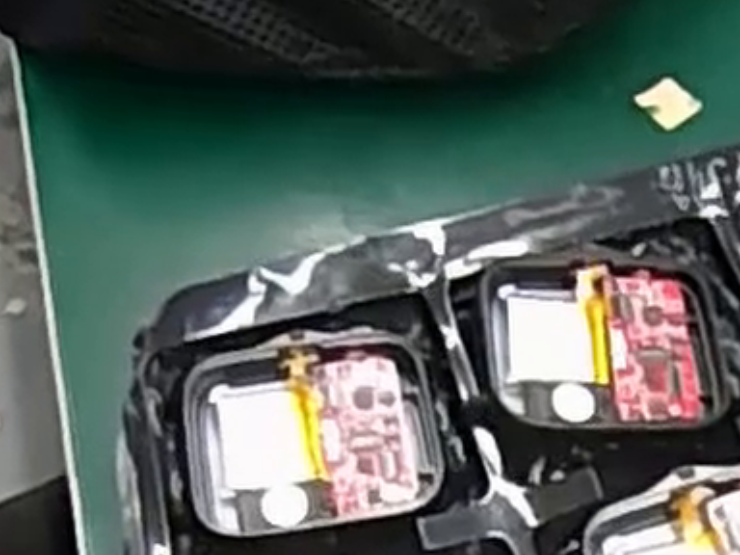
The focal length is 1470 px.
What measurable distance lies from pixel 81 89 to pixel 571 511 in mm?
260

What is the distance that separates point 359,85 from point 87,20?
82 millimetres

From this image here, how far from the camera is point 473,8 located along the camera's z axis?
426 millimetres

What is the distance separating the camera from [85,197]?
1.443ft

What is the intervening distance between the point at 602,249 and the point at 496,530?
0.060 metres

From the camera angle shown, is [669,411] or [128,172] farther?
[128,172]

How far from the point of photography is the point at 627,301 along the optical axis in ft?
0.874

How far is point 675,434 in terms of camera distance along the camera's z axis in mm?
249

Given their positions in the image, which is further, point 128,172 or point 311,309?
point 128,172

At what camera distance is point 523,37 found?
43.3 cm

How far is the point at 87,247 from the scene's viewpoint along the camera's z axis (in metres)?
0.433

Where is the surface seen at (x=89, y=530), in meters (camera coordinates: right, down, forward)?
(-0.070, 0.064, 0.372)

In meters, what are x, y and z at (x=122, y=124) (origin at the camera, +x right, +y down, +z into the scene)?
(-0.075, -0.046, 0.447)

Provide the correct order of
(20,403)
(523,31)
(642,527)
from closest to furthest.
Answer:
1. (642,527)
2. (523,31)
3. (20,403)

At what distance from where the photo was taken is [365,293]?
268 mm

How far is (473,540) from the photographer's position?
241 mm

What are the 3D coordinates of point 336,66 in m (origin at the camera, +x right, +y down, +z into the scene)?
(-0.010, -0.063, 0.439)

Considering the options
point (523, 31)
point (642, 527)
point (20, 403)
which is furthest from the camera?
point (20, 403)

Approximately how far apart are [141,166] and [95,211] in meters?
0.019

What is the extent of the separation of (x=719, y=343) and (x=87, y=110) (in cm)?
24.4

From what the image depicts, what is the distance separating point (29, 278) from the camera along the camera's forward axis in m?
1.300

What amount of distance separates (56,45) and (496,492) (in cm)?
25.9

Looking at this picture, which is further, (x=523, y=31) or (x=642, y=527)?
(x=523, y=31)
